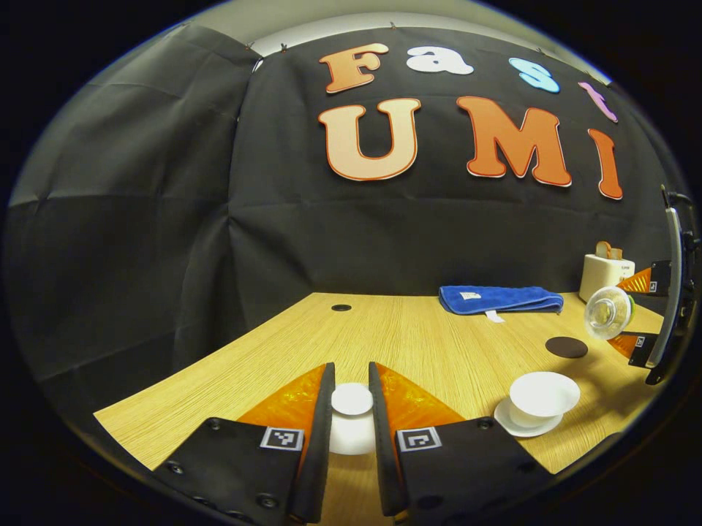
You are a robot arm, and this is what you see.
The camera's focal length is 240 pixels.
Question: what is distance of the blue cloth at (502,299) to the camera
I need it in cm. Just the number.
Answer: 54.5

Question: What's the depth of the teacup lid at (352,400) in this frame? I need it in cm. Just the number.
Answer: 9.9

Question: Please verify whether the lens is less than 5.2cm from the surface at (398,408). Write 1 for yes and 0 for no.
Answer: 0

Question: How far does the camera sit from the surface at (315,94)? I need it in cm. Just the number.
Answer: 60.4

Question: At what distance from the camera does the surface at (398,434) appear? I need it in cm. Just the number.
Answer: 6.3

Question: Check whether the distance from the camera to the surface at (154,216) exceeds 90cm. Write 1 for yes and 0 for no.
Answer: 0

